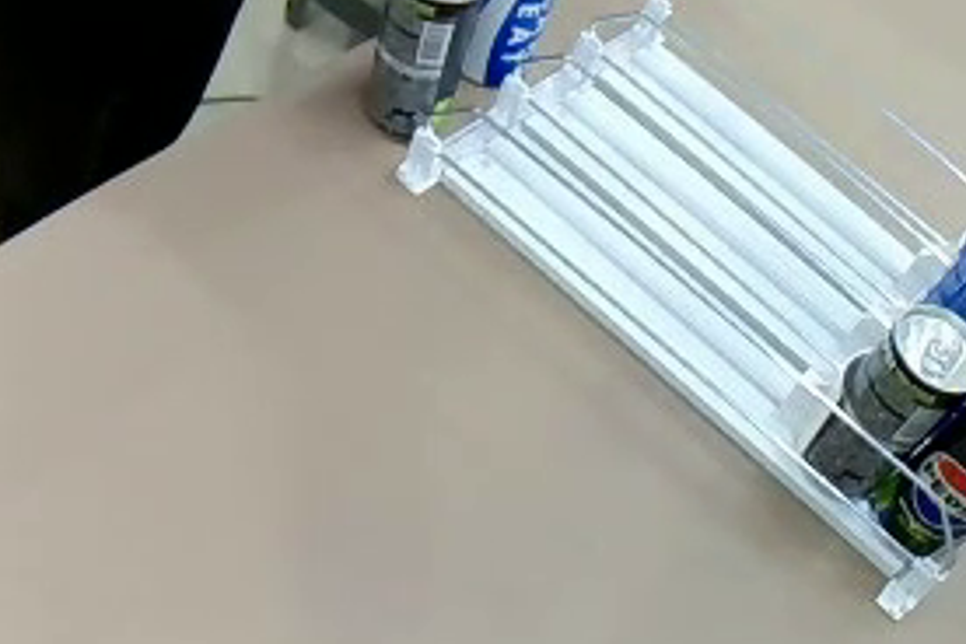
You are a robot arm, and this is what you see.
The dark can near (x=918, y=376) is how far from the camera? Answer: 60.0 cm
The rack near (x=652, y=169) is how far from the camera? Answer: 77.6 cm
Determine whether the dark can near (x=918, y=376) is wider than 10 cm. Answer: no
